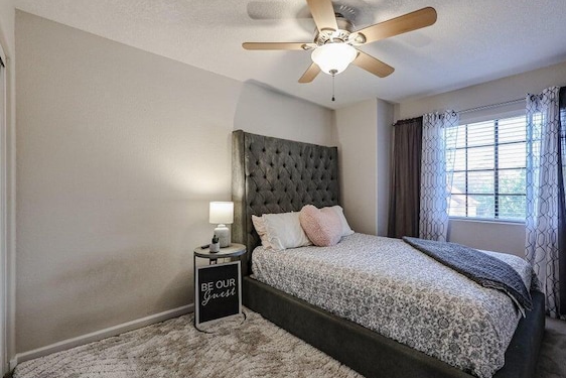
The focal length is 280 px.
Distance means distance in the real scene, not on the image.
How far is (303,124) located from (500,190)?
2394mm

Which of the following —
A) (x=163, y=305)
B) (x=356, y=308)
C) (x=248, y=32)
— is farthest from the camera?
(x=163, y=305)

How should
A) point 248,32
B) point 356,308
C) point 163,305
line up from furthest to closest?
point 163,305
point 248,32
point 356,308

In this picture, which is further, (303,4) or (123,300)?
(123,300)

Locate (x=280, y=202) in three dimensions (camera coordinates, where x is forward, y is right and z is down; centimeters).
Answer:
(317, -2, 15)

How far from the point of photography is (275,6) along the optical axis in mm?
1815

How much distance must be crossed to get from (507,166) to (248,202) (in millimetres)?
2782

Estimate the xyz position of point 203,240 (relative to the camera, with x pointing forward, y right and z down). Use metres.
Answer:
(2.79, -0.77, 0.51)

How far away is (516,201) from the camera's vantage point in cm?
279

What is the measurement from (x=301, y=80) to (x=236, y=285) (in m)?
1.93

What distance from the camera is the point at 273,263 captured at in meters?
2.49

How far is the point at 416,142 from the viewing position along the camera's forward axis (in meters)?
3.42

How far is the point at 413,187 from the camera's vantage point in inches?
135

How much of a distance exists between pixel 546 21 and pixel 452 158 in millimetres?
1556

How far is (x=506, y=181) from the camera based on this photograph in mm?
2868

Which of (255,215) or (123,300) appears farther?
(255,215)

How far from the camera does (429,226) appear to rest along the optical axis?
3.27 m

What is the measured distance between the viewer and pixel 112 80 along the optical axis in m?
2.32

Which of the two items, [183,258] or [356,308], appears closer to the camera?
[356,308]

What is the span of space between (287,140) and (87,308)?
7.88 ft

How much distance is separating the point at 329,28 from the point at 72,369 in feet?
8.88

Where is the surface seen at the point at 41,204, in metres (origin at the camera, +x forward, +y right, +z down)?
(2.03, -1.67, 0.11)

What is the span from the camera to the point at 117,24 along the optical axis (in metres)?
2.12
